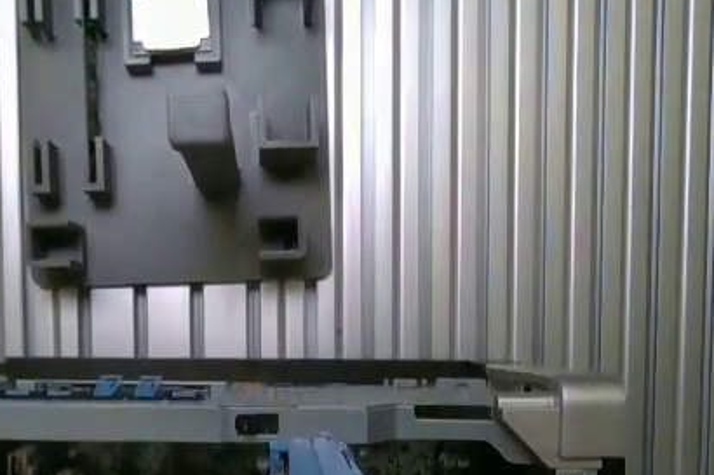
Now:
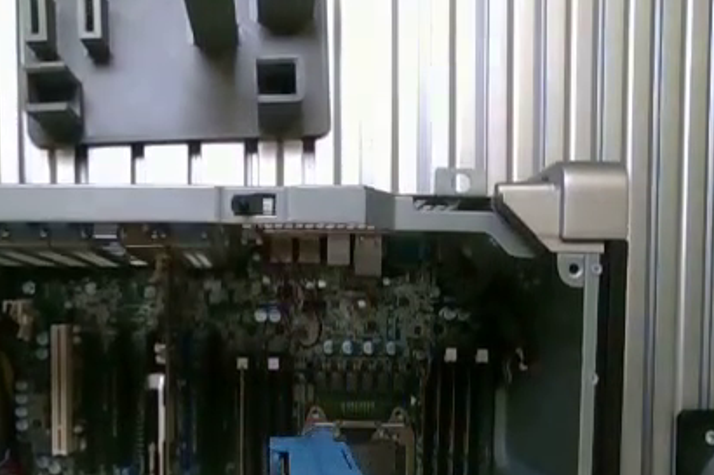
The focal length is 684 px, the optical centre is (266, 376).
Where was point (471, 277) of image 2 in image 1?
hidden
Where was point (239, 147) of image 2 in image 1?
[241, 286]
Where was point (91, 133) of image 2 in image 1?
[94, 276]
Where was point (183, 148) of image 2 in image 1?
[185, 288]
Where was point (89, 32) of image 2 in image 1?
[92, 183]
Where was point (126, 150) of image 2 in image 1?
[128, 290]
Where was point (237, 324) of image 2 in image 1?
[239, 469]
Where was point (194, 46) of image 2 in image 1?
[196, 188]
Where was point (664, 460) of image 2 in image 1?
out of view
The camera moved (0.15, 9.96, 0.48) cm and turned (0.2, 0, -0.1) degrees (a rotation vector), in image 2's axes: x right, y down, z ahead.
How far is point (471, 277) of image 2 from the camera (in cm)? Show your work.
Match in image 1: hidden, so can't triangulate
Estimated depth ~ 45.5 cm
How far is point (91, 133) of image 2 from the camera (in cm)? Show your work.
Match in image 1: (94, 276)
Lens distortion: small
With the camera's turn undone = (94, 276) rotated by (-0.2, 0, 0.1) degrees = (94, 278)
Disparity in y = 278 - 133 = 145 px
Pixels from centre = 278 - 376 = -98 px
Depth = (focal length * move down - pixels from centre * move ahead) / disparity = (684 * 9.96 - (-98) * 0.48) / 145 = (6812.64 - (-47.04)) / 145 = 6859.68 / 145 = 47.3 cm
